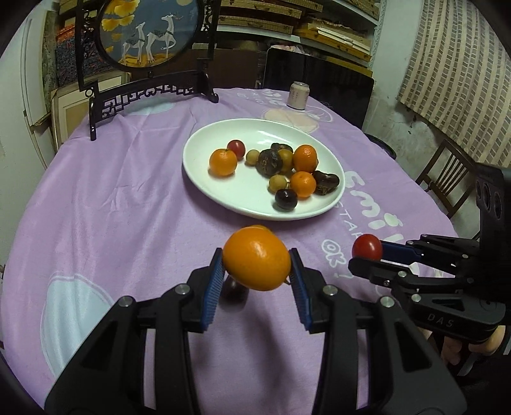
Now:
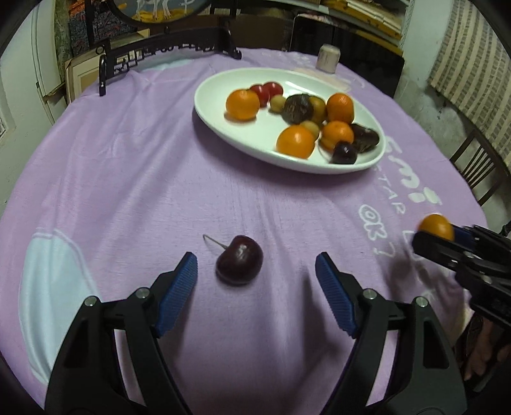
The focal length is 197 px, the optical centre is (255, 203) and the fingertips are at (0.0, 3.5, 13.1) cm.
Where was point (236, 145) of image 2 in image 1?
[221, 203]
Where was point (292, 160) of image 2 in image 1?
[265, 212]
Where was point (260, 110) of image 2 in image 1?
[237, 164]
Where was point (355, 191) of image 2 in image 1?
[319, 228]
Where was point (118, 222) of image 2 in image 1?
[137, 269]
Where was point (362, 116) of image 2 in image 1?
[325, 161]
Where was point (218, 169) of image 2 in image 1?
[208, 222]
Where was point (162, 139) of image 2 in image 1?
[159, 196]
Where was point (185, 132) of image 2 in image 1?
[178, 190]
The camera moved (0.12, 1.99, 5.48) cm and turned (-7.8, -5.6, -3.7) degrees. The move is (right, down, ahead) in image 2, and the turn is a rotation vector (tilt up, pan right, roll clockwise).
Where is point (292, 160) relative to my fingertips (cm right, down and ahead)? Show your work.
Match in image 1: (265, 212)
Lens distortion: too large to triangulate
Depth: about 15.0 cm
Right of the camera: about 2.9 cm
Down from the camera: about -3.4 cm
From the fingertips = (right, down, depth) - fingertips = (2.9, -3.4, 15.0) - (0.0, 3.5, 13.1) = (2.9, -6.9, 1.9) cm
Would the fingertips close on that exact spot? no
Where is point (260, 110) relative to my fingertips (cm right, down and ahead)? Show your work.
Match in image 1: (237, 164)
Lens distortion: too large to triangulate
Depth: about 24.4 cm
Right of the camera: about 0.6 cm
Down from the camera: about -12.5 cm
From the fingertips = (right, down, depth) - fingertips = (0.6, -12.5, 24.4) - (0.0, 3.5, 13.1) = (0.6, -16.0, 11.3) cm
Would the fingertips close on that exact spot? no
